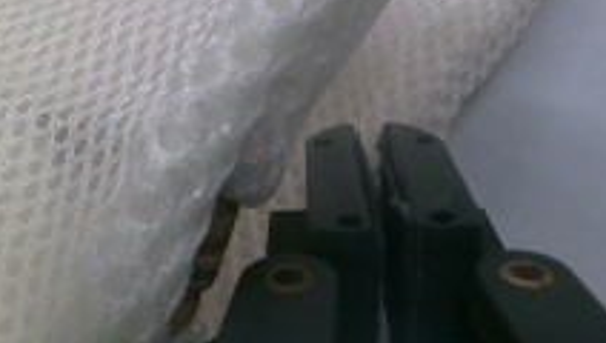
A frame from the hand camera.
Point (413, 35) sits 13.3 cm from the camera.
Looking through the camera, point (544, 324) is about 6.2 cm away.
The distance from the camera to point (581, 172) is 12.3 cm.
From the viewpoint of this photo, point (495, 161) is 11.5 cm away.
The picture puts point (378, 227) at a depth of 8.1 cm.
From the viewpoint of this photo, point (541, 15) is 13.5 cm away.
